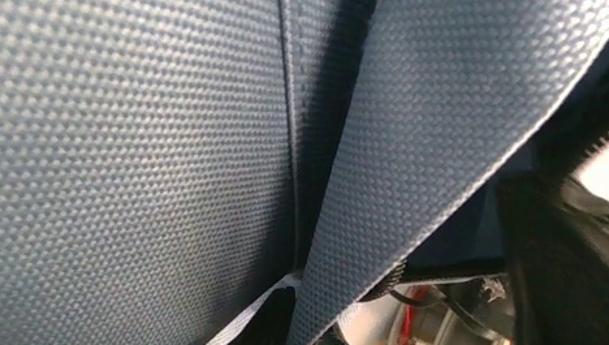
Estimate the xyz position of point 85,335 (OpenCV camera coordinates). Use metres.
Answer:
(-0.034, 0.026, 0.088)

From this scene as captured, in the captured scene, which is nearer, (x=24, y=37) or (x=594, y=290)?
(x=24, y=37)

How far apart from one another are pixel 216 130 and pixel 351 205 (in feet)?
0.102

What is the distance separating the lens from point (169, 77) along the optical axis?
0.072m

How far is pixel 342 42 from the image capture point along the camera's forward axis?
94 millimetres

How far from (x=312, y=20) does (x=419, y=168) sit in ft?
0.094

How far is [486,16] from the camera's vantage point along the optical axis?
0.078 m

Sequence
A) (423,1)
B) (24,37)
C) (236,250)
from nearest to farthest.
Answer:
(24,37) → (423,1) → (236,250)

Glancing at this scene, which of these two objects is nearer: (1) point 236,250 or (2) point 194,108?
(2) point 194,108

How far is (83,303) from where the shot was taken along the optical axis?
0.084 meters

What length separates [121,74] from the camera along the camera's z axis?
0.222 feet

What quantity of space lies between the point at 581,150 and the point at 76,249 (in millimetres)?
93

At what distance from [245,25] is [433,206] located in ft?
0.133

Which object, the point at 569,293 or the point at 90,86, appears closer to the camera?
the point at 90,86

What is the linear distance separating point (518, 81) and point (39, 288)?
0.072 m

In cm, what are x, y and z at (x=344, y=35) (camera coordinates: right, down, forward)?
(0.7, -2.2, 9.3)

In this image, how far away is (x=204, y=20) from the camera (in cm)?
7.1

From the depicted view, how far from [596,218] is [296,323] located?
0.204ft

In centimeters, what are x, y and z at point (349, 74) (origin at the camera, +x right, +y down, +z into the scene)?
(0.8, -1.7, 10.1)

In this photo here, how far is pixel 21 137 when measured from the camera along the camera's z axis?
0.210 ft

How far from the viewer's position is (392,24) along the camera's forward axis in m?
0.089

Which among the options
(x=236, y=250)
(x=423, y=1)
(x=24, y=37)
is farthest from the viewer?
(x=236, y=250)

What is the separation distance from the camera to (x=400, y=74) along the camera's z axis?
0.293ft
